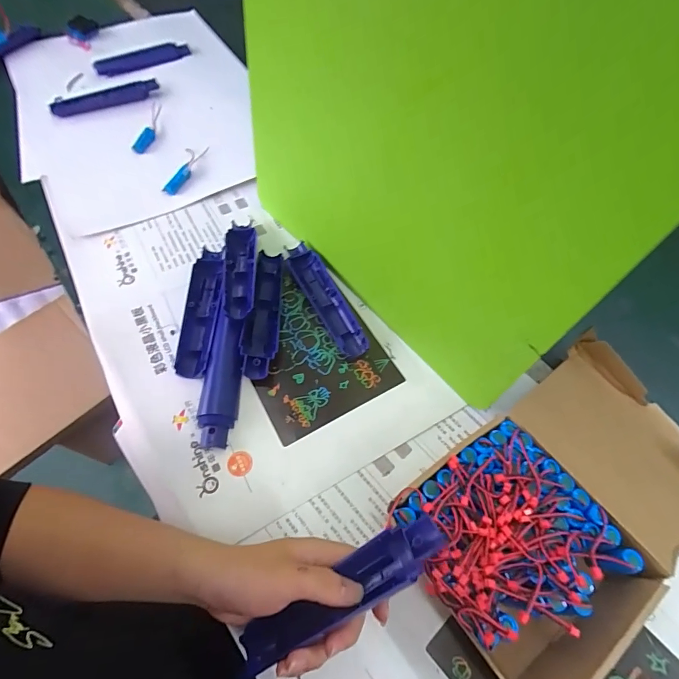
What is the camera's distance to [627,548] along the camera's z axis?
29.8 cm

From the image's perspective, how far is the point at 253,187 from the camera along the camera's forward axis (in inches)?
20.76

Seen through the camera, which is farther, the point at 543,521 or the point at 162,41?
the point at 162,41

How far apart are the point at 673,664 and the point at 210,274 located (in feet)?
1.817

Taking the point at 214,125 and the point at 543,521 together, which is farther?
the point at 214,125

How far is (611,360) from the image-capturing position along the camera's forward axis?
16.05 inches

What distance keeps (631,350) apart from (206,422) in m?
0.477

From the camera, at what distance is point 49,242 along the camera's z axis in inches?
18.38

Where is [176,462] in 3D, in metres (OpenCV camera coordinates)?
(-0.152, 0.115, 0.362)

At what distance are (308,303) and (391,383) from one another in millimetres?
135

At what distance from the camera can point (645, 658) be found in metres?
0.305

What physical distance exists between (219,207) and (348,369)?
284 millimetres

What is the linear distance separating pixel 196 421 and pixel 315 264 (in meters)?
0.223

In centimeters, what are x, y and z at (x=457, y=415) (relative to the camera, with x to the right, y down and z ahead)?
(12.2, 7.8, 40.0)

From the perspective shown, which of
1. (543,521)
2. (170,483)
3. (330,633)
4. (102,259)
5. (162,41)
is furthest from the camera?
(162,41)

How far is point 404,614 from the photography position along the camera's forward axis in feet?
1.034

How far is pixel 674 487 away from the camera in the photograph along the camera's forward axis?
0.355 m

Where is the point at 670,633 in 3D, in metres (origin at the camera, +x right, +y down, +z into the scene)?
(0.269, 0.239, 0.315)

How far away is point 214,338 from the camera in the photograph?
399 mm

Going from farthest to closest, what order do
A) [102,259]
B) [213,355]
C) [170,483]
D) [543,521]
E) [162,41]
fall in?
1. [162,41]
2. [102,259]
3. [213,355]
4. [170,483]
5. [543,521]

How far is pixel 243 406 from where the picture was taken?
1.269ft

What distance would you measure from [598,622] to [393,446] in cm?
19.7
